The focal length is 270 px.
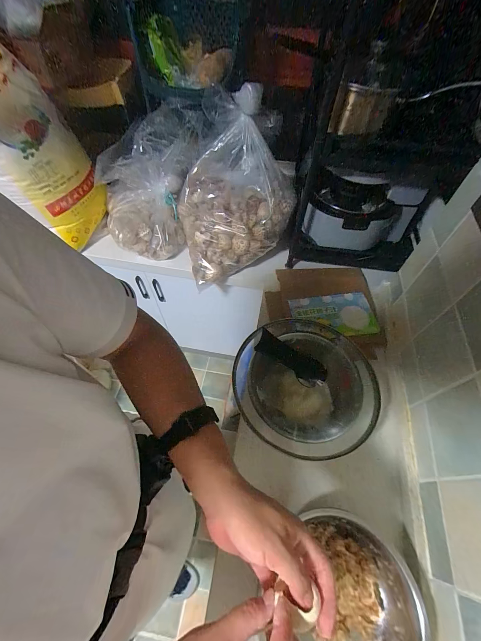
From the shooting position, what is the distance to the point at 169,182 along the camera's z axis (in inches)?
33.78

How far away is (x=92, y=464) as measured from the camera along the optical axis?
26.4 centimetres

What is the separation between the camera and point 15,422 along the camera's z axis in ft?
0.639

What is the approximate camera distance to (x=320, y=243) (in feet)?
2.725

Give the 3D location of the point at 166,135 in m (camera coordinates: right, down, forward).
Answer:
(-0.246, -0.610, 0.891)

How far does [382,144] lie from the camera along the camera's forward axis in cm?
62.7

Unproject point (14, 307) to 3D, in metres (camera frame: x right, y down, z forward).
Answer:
(-0.173, -0.010, 0.206)

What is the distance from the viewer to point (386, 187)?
724 millimetres

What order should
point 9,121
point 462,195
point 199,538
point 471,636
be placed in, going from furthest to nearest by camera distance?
point 199,538 > point 9,121 > point 462,195 > point 471,636

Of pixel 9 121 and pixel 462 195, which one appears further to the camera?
pixel 9 121

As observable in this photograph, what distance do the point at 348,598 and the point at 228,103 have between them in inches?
45.16

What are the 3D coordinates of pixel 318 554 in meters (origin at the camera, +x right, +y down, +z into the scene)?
(0.083, 0.250, 0.289)

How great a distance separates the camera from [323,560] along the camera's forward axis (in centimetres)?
28.8

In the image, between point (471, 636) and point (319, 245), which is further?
point (319, 245)

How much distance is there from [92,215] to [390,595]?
1.223m

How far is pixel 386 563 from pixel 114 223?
105.0 cm

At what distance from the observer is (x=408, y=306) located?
704 millimetres

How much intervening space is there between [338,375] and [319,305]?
258 mm

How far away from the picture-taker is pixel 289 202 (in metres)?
0.812

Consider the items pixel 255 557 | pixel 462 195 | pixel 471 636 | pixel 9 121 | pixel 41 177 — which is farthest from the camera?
pixel 41 177

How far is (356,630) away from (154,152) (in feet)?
4.095

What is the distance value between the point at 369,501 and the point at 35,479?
61.8cm

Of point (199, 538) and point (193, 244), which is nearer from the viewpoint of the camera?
point (193, 244)
